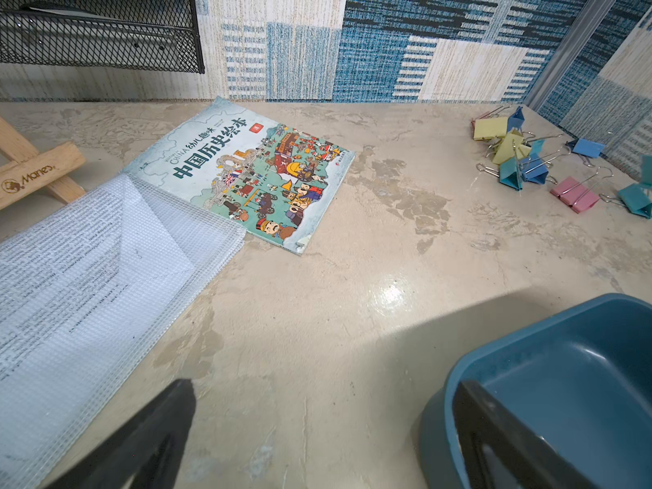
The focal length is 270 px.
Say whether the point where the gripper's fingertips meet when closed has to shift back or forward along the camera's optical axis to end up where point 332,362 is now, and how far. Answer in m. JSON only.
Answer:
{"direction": "forward", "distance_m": 0.123}

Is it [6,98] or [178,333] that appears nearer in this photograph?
[178,333]

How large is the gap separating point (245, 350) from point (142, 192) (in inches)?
7.63

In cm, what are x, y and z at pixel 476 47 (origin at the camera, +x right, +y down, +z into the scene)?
(30.6, -37.5, 54.2)

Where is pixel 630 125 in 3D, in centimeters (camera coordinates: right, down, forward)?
(60.1, -22.0, 52.9)

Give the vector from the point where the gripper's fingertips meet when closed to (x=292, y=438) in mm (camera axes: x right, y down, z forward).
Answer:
(-23, 73, 89)

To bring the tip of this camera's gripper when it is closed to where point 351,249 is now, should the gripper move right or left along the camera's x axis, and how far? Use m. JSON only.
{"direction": "right", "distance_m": 0.026}

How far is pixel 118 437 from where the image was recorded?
0.067m

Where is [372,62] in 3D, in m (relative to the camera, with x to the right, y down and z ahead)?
(0.087, -0.318, 0.501)

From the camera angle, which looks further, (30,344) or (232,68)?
(232,68)

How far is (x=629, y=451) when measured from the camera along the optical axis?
0.699 ft

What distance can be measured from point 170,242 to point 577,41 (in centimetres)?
85.3

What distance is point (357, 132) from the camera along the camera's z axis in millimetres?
441

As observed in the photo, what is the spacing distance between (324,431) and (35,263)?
255 millimetres

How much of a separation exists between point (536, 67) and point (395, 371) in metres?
0.748

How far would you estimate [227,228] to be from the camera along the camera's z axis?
27.6 cm

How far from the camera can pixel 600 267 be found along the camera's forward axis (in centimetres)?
34.0

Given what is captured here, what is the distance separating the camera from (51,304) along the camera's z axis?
0.205m

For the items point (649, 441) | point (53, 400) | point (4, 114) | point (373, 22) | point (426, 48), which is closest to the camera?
point (53, 400)

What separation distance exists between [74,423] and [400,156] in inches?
17.04

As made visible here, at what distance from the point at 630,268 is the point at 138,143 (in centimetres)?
64.6

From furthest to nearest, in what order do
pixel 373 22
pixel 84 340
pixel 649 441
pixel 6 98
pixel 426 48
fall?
pixel 426 48, pixel 373 22, pixel 6 98, pixel 649 441, pixel 84 340

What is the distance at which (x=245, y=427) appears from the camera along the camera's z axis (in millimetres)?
186

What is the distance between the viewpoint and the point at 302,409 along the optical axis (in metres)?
0.197

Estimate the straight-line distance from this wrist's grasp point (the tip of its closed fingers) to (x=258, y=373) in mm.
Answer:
128

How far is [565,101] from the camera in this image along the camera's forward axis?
2.009 ft

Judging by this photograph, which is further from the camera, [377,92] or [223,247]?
[377,92]
